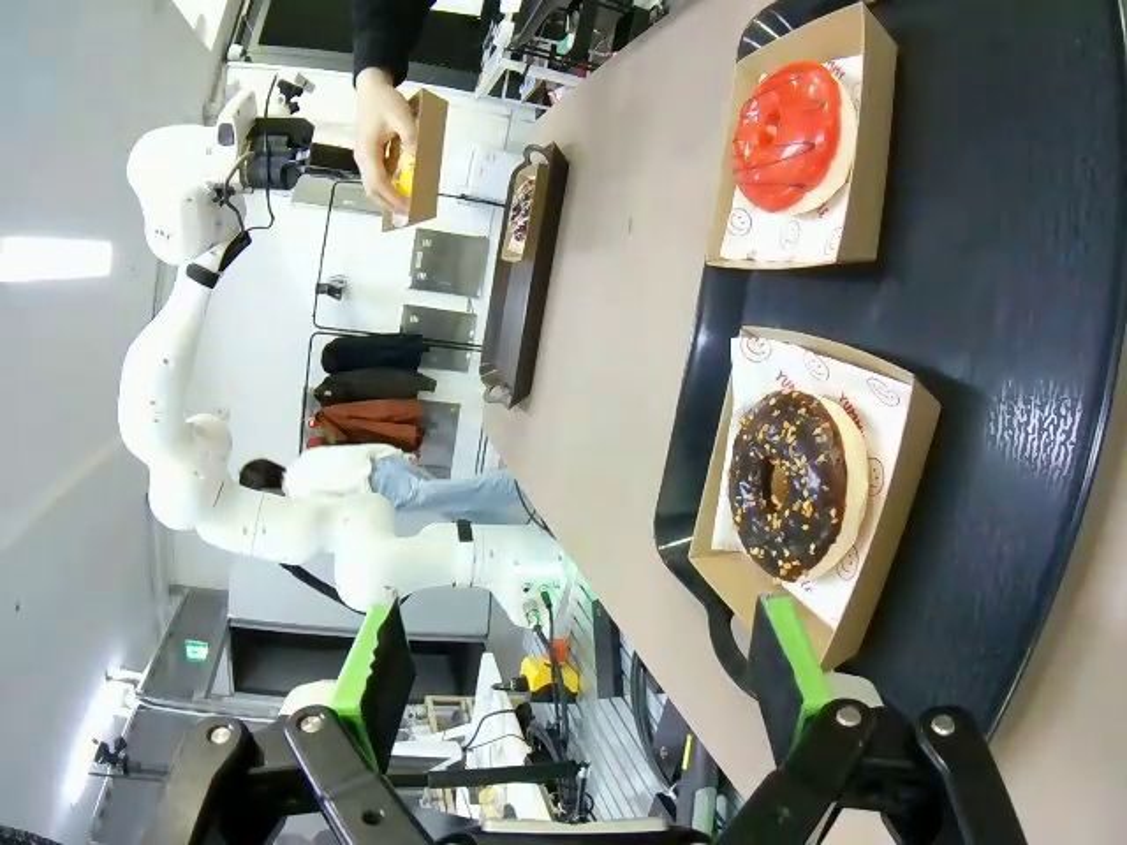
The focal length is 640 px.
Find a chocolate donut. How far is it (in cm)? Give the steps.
Location: (796, 486)
Opposite edges: (797, 391), (797, 580)
Apparent span = 580 - 391 = 189 px
Real span ≈ 9.1 cm
Depth = focal length · real span / apparent span = 640 · 9.1 / 189 = 30.8 cm
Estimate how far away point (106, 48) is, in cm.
184.7
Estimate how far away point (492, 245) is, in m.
4.099
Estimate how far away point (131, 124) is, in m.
2.325
